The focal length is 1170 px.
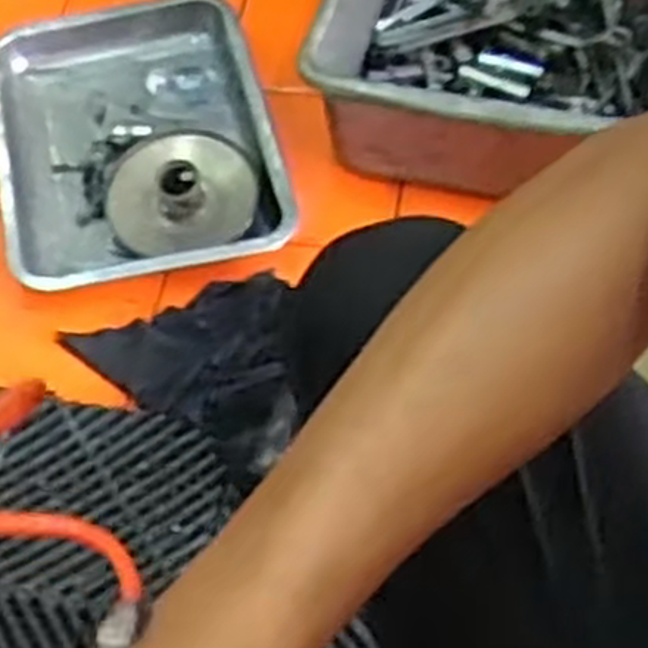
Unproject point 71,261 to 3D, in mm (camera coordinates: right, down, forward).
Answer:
(-229, -57, 1049)

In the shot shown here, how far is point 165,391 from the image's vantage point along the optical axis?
97.5 cm

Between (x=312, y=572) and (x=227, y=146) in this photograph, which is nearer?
(x=312, y=572)

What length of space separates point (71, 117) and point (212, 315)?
30.8 centimetres

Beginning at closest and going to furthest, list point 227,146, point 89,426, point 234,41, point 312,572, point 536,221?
point 312,572, point 536,221, point 89,426, point 227,146, point 234,41

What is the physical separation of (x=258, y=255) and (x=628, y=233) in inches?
25.68

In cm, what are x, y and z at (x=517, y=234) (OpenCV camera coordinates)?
(7.0, -3.3, 43.5)

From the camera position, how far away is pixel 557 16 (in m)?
1.20

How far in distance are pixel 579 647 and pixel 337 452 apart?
26.7 cm

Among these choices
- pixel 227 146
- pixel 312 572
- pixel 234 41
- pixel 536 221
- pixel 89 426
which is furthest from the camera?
pixel 234 41

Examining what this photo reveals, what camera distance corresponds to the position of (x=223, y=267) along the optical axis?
1.05 metres

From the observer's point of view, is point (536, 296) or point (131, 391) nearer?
point (536, 296)

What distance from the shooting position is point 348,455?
402mm

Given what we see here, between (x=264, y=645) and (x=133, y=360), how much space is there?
635 millimetres

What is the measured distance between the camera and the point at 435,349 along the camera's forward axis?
1.359ft

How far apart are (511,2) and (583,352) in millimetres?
859

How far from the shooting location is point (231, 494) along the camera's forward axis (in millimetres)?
931

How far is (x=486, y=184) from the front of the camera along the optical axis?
44.00 inches

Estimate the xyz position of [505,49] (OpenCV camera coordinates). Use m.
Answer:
(0.182, -0.277, 1.190)

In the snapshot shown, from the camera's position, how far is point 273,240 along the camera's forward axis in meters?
1.05

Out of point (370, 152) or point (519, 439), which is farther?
point (370, 152)

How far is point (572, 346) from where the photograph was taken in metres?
0.42

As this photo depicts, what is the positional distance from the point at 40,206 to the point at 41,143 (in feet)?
0.24
